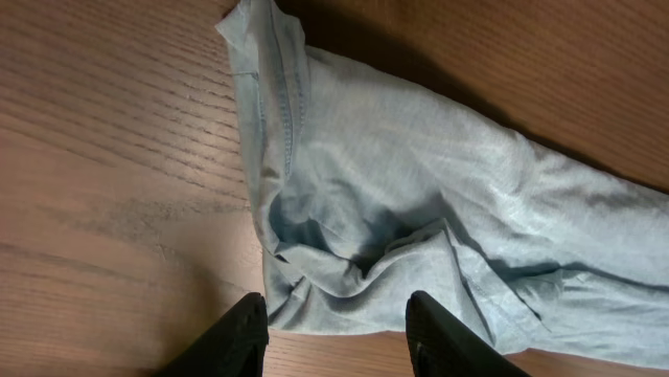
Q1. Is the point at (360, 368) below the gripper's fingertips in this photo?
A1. yes

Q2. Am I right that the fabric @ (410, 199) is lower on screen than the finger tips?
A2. no

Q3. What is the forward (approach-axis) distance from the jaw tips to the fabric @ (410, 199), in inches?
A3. 4.2 in

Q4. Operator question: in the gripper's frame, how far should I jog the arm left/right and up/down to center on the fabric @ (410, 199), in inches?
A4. right: 1.7 in / down: 0.9 in

